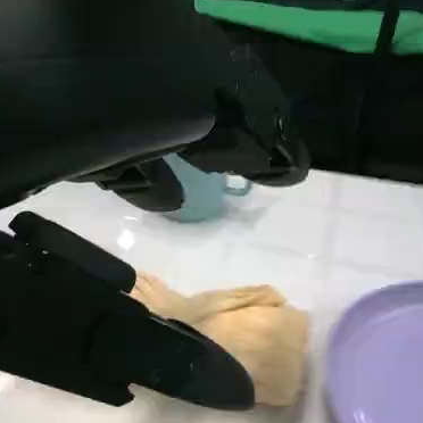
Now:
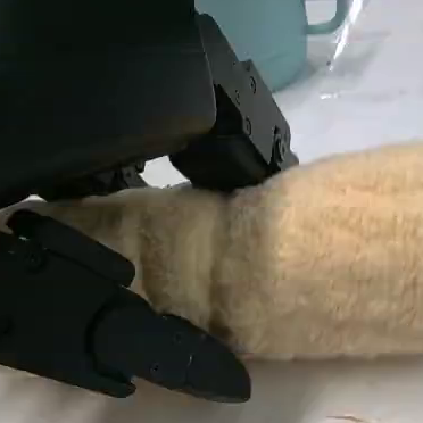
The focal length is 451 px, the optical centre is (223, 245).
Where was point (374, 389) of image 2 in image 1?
[224, 416]
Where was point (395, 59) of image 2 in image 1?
[275, 222]
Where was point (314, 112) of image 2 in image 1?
[220, 244]
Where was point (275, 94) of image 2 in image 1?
[197, 222]
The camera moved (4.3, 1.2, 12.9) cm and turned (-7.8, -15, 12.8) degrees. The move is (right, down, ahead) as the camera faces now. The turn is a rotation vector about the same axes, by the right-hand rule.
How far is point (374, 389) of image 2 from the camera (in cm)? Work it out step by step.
In image 1: (224, 416)
Lens distortion: small
With the camera's turn undone = (224, 416) rotated by (7.8, 15, -12.8) degrees = (374, 337)
Parallax in y = 337 - 389 = -52 px
Pixels from centre = 337 - 245 = 92 px
Depth = (focal length * move down - pixels from centre * move ahead) / parallax = (451 * 1.2 - 92 * 12.9) / (-52) = (541.2 - 1186.8) / (-52) = -645.6 / (-52) = 12.4 cm
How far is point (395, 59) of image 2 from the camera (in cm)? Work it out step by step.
In image 1: (275, 222)
Lens distortion: small
With the camera's turn undone = (275, 222) rotated by (7.8, 15, -12.8) degrees = (388, 130)
Parallax in y = 130 - 59 = 71 px
Pixels from centre = 130 - 245 = -115 px
Depth = (focal length * move down - pixels from centre * move ahead) / parallax = (451 * 1.2 - (-115) * 12.9) / 71 = (541.2 - (-1483.5)) / 71 = 2024.7 / 71 = 28.5 cm
